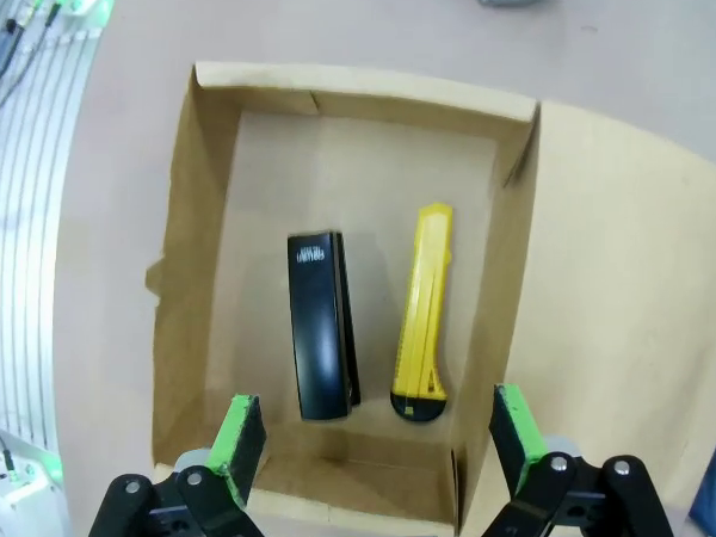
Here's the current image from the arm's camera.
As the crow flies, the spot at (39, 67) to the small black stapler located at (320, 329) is 57.4 centimetres.
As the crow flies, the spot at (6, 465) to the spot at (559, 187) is 71.3 centimetres.
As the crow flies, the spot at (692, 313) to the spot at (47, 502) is 72.7 centimetres.
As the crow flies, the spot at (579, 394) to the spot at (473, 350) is 8.4 centimetres.
